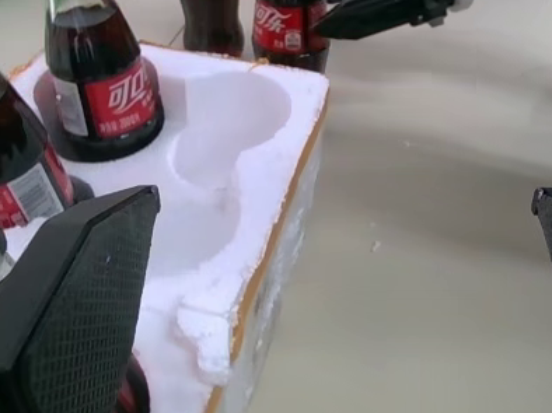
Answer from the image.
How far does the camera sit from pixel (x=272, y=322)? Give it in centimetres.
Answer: 30.3 centimetres.
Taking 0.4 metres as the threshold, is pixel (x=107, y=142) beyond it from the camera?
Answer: No.
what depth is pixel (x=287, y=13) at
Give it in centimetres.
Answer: 36.6 centimetres.
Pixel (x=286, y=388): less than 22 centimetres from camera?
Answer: No.
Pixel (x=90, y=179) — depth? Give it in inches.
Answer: 11.8 inches.
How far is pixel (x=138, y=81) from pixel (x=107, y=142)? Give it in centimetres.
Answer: 3.7 centimetres.
